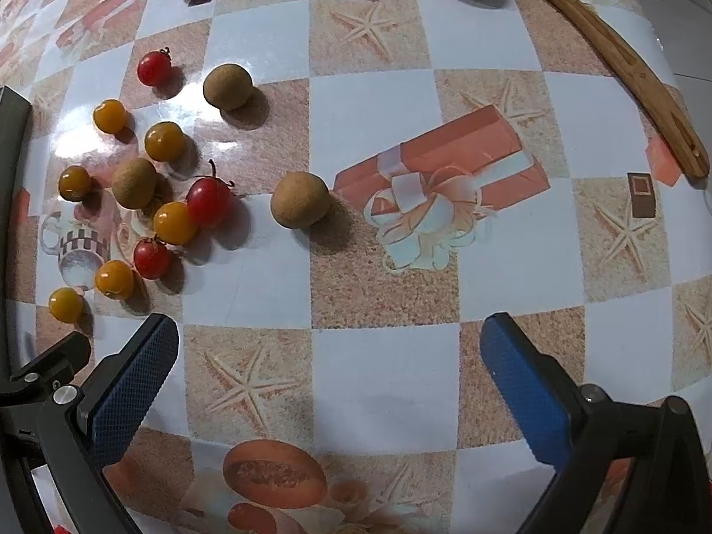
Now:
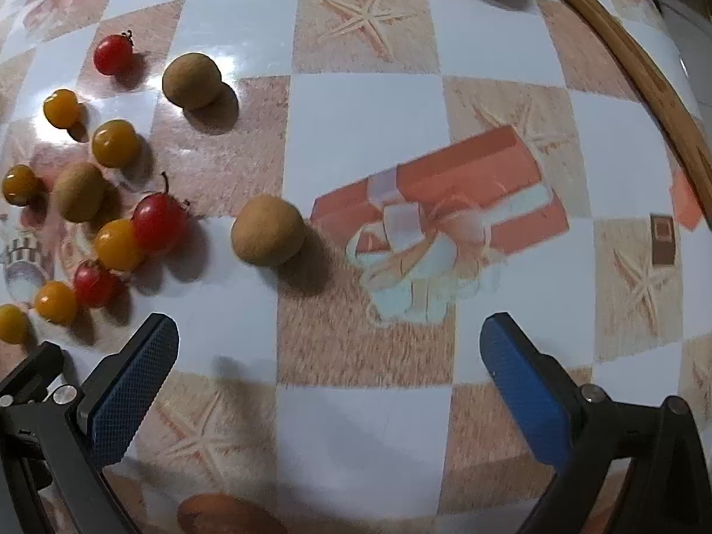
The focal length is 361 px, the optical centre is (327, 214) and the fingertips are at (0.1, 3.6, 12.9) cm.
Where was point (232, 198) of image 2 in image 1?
[269, 179]
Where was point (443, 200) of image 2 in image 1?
[439, 169]
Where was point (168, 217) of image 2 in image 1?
[218, 195]
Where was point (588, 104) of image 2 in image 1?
[562, 83]
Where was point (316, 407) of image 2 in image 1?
[345, 348]
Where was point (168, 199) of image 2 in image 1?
[217, 181]
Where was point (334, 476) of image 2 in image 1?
[364, 416]
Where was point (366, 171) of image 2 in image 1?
[376, 150]
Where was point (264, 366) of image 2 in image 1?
[300, 314]
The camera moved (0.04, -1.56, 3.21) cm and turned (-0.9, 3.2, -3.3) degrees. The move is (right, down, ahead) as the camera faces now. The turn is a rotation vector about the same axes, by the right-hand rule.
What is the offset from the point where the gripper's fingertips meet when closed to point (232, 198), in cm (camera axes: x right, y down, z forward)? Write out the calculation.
Same point in image 1: (269, 179)
Lens distortion: small
With the camera's turn undone = (269, 179) rotated by (0.9, -3.2, 3.3) degrees = (250, 169)
Shift in y = 169 − 198 = -29 px
Pixels from centre = 169 − 214 = -45 px
Depth = (focal length × move down − pixels from centre × move ahead) ÷ shift = (361 × (-1.56) − (-45) × 3.21) ÷ (-29) = (-563.16 − (-144.45)) ÷ (-29) = -418.71 ÷ (-29) = 14.4 cm
Right of the camera = (x − centre x) × depth ÷ focal length = (232 − 327) × 14.4 ÷ 361 = -3.8 cm
Down from the camera = (y − centre y) × depth ÷ focal length = (198 − 214) × 14.4 ÷ 361 = -0.6 cm
Offset = (right, down, depth) − fingertips = (-3.8, -0.6, 14.4) − (0.1, 3.6, 12.9) = (-3.9, -4.2, 1.5) cm
Between the fingers? no
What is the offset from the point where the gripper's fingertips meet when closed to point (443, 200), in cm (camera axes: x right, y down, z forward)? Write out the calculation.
Same point in image 1: (439, 169)
Lens distortion: small
With the camera's turn undone = (439, 169) rotated by (0.9, -3.2, 3.3) degrees = (420, 170)
Shift in y = 170 − 200 = -30 px
Pixels from centre = 170 − 214 = -44 px
Depth = (focal length × move down − pixels from centre × move ahead) ÷ shift = (361 × (-1.56) − (-44) × 3.21) ÷ (-30) = (-563.16 − (-141.24)) ÷ (-30) = -421.92 ÷ (-30) = 14.1 cm
Right of the camera ≈ 4.7 cm
Down from the camera ≈ -0.6 cm
Offset = (right, down, depth) − fingertips = (4.7, -0.6, 14.1) − (0.1, 3.6, 12.9) = (4.6, -4.2, 1.2) cm
Between the fingers? no
